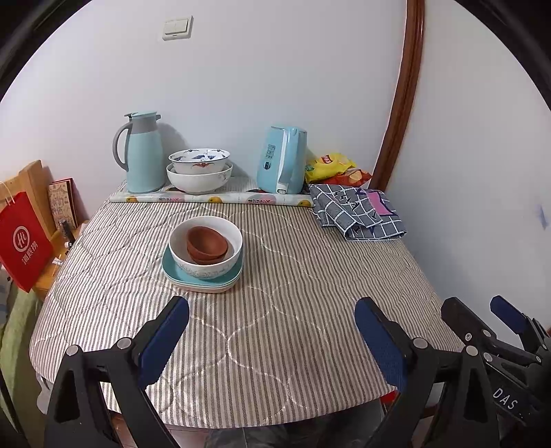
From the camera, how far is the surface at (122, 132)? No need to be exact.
Seen from the camera, the surface at (122, 132) lies at a depth of 51 cm.
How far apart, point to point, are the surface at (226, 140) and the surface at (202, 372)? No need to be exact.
The straight-line distance between the surface at (226, 140) and the surface at (202, 372) is 64 cm.
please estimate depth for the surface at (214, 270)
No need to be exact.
The distance between the lens and the surface at (214, 270) is 30 cm.
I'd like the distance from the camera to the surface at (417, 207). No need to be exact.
Looking through the camera, the surface at (417, 207) is about 61 cm away.
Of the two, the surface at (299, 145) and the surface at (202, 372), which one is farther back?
Of the surface at (299, 145) and the surface at (202, 372), the one with the larger depth is the surface at (299, 145).
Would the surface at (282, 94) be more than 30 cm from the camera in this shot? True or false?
True
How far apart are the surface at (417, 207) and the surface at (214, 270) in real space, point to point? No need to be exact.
The distance of the surface at (417, 207) from the surface at (214, 270) is about 69 cm.
